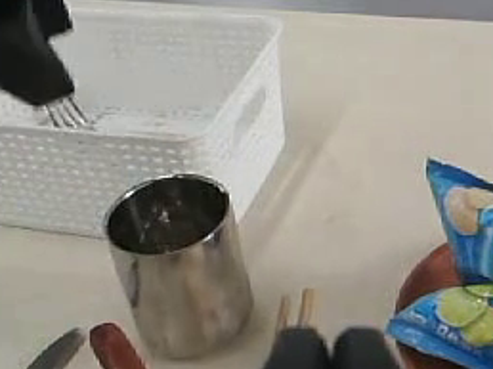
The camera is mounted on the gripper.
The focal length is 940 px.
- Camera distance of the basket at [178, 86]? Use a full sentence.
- In camera coordinates, the basket at [178, 86] has a depth of 71.7 cm.
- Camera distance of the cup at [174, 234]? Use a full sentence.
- In camera coordinates, the cup at [174, 234] has a depth of 52.4 cm.
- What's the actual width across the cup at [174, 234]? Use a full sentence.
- The breadth of the cup at [174, 234] is about 6.0 cm.
